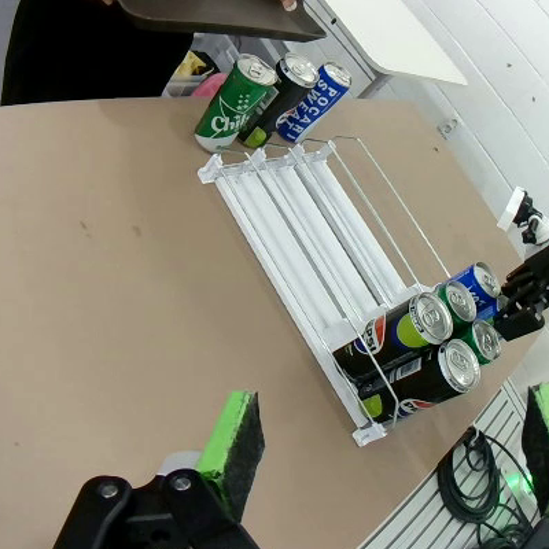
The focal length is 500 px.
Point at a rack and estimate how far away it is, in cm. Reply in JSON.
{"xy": [324, 260], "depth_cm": 63.9}
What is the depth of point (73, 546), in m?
0.072
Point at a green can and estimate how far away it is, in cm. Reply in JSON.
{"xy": [479, 335], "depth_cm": 53.0}
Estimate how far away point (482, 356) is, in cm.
51.8
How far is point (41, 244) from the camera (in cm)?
42.1
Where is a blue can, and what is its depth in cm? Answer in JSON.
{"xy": [476, 279], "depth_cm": 59.3}
